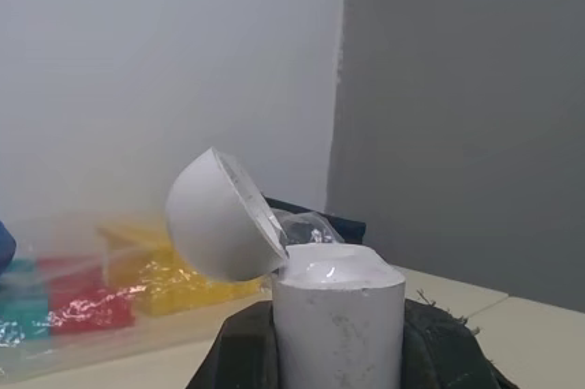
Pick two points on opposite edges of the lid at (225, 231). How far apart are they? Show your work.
True size ~ 2.0 cm
Opposite edges: (183, 170), (257, 276)
Apparent size = sqrt((257 - 183)**2 + (276 - 170)**2) = 129 px
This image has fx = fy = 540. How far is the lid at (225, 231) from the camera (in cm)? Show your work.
Distance from the camera = focal length * true size / apparent size = 540 * 2.0 / 129 = 8.4 cm
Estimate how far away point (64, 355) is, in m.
0.410
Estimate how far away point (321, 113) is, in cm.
93.3
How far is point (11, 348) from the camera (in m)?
0.384
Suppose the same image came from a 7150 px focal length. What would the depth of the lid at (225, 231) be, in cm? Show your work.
Distance from the camera = focal length * true size / apparent size = 7150 * 2.0 / 129 = 110.9 cm
